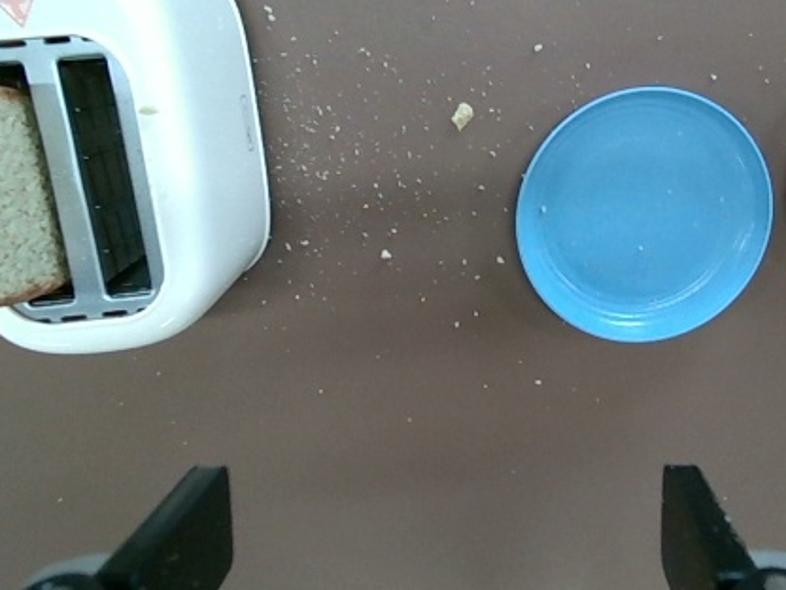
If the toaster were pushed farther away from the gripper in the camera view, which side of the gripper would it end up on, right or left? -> left
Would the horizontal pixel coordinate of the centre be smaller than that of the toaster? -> no
